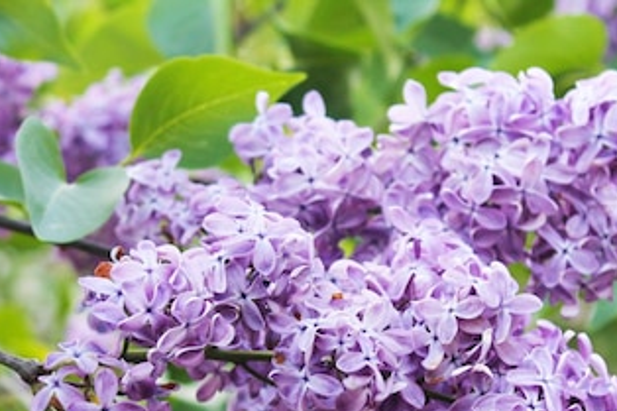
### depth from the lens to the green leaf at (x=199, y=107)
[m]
About 0.598 m

